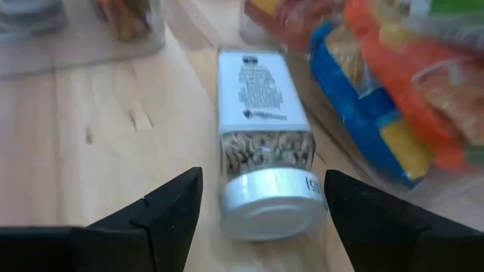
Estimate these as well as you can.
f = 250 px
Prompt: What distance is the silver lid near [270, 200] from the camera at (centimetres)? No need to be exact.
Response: 9 centimeters

